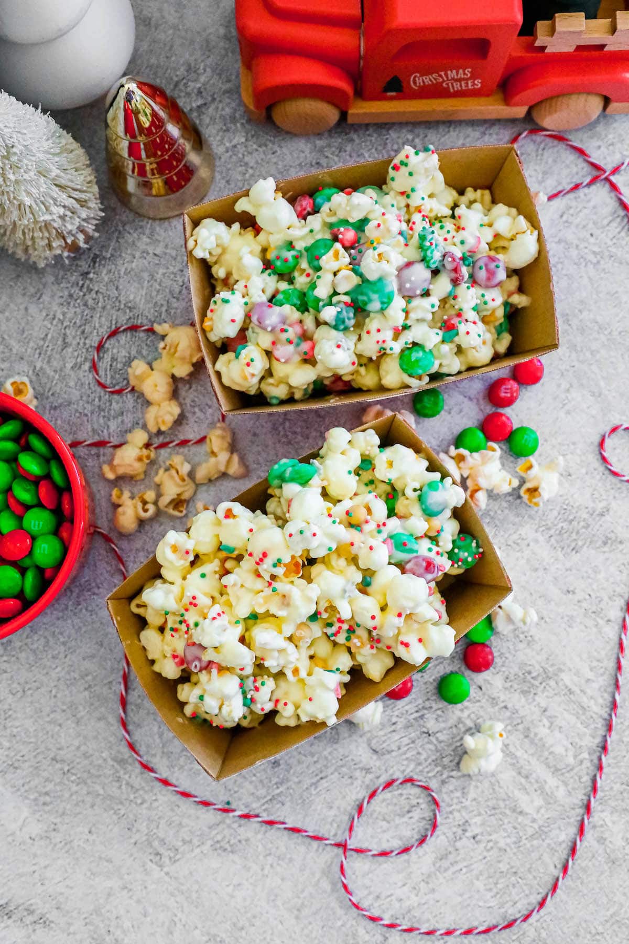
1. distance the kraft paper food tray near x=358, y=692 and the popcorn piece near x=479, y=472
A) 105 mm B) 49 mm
A) 105 mm
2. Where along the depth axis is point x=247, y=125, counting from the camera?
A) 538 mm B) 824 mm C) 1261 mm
A) 538 mm
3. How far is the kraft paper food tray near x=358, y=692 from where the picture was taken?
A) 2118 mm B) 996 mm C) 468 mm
C) 468 mm
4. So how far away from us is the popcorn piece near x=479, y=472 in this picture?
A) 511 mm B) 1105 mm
A) 511 mm
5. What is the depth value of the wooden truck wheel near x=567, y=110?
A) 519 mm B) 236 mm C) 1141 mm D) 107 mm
A) 519 mm
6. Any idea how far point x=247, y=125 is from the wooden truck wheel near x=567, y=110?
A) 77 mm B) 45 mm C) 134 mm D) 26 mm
C) 134 mm
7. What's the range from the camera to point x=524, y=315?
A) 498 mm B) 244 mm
A) 498 mm
